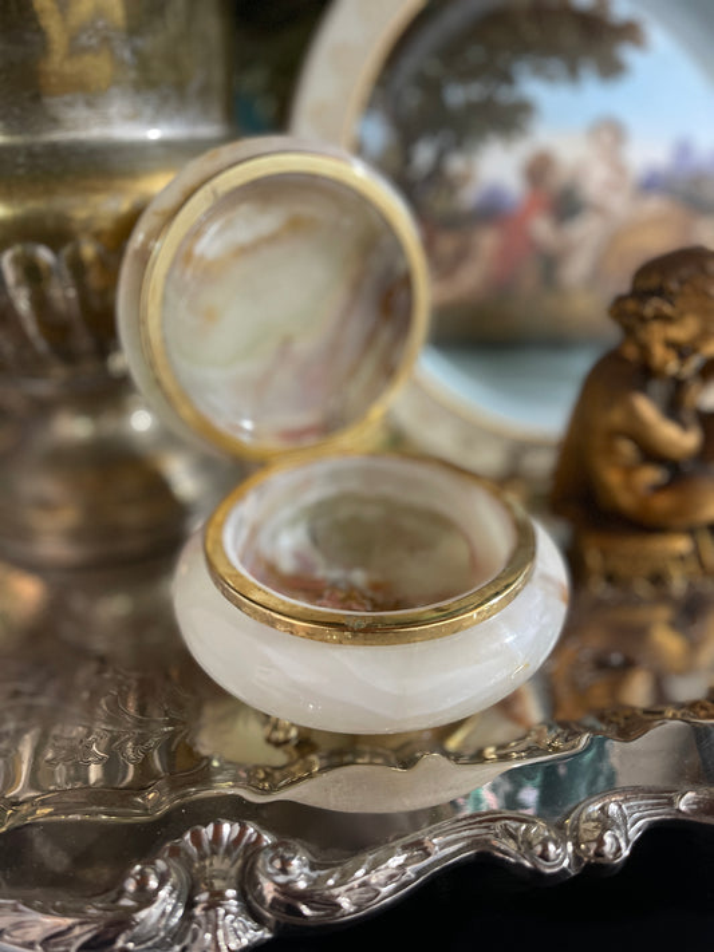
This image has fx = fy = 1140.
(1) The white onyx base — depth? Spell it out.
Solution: eleven inches
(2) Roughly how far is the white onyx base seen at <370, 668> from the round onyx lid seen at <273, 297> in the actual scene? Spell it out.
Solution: six inches
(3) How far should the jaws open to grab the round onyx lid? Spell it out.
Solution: four inches
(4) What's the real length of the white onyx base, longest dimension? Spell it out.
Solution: three inches
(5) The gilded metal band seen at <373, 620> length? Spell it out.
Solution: three inches
